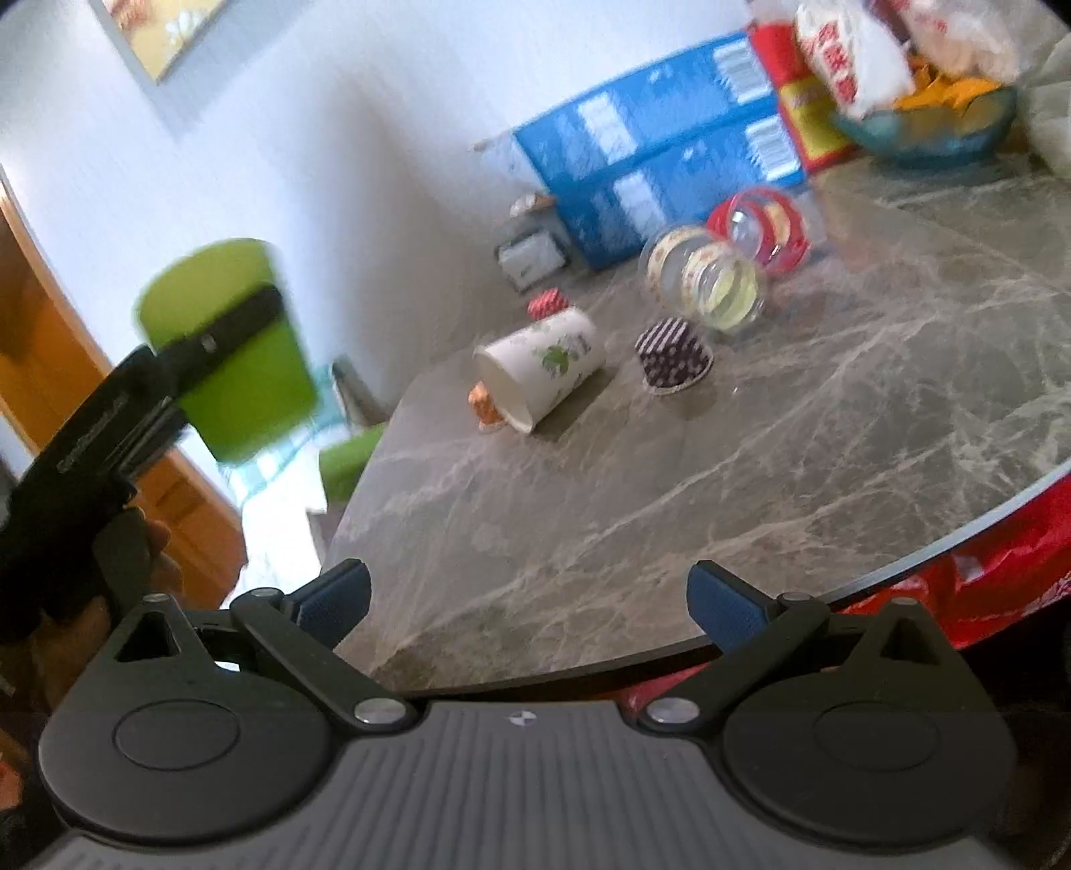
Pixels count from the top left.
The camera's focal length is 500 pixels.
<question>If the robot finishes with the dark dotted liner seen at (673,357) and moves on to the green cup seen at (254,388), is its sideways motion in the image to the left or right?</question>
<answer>Left</answer>
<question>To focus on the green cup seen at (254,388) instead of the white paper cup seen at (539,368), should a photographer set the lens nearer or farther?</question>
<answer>Nearer</answer>
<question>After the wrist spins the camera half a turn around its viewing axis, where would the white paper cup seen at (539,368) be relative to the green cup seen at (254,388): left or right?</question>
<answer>Left</answer>
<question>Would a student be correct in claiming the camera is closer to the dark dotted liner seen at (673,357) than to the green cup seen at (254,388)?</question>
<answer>No</answer>
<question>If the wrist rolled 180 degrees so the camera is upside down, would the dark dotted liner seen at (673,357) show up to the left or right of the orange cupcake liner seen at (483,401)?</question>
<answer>Left</answer>
